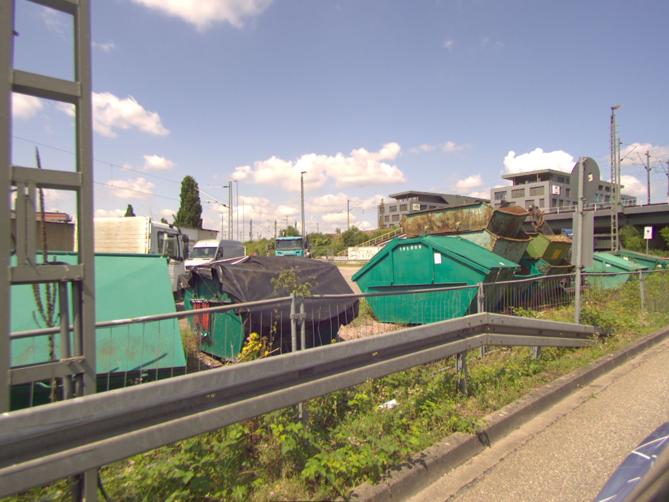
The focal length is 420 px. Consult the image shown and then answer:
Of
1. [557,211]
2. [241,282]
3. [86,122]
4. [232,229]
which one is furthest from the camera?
[557,211]

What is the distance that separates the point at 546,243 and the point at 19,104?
12515 mm

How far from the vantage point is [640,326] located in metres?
7.52

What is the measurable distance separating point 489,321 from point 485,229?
7.23 feet

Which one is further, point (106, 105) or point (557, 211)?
point (557, 211)

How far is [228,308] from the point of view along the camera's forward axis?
5892mm

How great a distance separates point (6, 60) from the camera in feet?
5.76

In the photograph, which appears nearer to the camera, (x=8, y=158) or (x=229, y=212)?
(x=8, y=158)

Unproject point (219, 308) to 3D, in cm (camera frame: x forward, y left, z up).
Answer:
(618, 173, -83)

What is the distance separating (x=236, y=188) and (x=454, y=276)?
6570 centimetres

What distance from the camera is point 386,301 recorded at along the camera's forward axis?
9822mm

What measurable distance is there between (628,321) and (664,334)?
773mm

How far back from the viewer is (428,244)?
9103mm

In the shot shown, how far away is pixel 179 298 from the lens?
3.90 metres

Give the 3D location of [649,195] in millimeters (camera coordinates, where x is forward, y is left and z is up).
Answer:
(50570, -36789, 6216)

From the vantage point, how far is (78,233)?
34.5ft

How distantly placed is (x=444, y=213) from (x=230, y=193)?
2601 cm

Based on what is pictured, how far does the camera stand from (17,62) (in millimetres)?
1610

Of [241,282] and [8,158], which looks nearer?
[8,158]

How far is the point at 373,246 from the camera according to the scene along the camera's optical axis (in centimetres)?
7985

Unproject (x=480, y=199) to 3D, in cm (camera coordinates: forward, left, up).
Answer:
(1057, -365, 123)

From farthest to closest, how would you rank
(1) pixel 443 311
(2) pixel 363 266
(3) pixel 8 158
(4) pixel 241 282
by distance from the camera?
(2) pixel 363 266 > (1) pixel 443 311 > (4) pixel 241 282 > (3) pixel 8 158

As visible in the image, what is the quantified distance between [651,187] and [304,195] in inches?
1926
